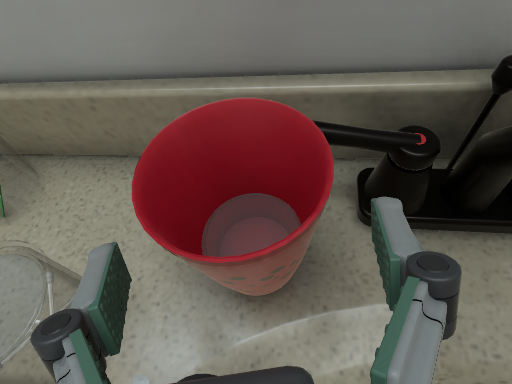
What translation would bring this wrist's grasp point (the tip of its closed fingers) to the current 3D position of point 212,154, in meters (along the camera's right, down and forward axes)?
(-0.024, -0.050, 0.048)

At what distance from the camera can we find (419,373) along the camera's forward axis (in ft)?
0.25

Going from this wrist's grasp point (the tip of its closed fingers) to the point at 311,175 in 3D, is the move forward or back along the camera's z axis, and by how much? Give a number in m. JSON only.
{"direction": "forward", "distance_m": 0.024}

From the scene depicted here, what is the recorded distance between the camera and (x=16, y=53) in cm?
26.0

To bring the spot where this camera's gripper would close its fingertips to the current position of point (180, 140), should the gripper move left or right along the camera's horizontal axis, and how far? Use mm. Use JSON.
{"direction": "left", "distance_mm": 40}

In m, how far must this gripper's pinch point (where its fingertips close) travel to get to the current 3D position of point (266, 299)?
0.10

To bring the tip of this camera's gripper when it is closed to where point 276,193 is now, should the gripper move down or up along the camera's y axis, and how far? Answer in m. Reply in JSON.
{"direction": "up", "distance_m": 0.025}

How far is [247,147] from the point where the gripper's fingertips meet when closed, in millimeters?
74

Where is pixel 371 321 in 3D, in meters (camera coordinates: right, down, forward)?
(0.082, 0.092, 0.221)

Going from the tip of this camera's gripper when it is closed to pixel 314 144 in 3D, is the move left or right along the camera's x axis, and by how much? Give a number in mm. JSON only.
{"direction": "right", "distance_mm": 36}

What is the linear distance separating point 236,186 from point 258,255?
4.41 inches

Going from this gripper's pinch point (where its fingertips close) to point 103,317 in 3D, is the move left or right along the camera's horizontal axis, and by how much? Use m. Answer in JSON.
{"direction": "left", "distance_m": 0.051}

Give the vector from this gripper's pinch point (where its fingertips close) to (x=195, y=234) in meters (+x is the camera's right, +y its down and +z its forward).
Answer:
(-0.037, 0.004, 0.058)

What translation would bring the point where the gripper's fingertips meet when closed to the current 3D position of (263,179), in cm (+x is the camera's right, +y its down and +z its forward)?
(1.0, -3.5, 7.1)

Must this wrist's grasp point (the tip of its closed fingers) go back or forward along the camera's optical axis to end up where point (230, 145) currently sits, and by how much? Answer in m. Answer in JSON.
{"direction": "forward", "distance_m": 0.048}

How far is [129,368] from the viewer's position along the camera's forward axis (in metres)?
0.22

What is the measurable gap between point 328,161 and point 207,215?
11.3 centimetres

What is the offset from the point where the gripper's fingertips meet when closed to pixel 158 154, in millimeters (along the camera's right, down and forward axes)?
(-50, -47, 18)

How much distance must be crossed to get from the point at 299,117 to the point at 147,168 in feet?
0.28

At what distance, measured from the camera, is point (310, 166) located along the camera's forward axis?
0.586 ft
